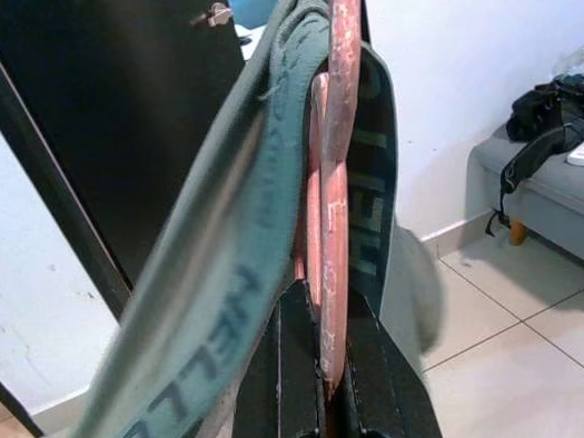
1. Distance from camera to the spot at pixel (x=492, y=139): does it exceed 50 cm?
yes
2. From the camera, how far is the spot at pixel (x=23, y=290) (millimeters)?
985
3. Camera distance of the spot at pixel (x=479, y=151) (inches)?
47.5
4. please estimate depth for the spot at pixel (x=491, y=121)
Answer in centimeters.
120.6
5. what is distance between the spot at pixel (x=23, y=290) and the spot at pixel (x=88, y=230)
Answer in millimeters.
193
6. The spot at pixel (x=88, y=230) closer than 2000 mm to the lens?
yes
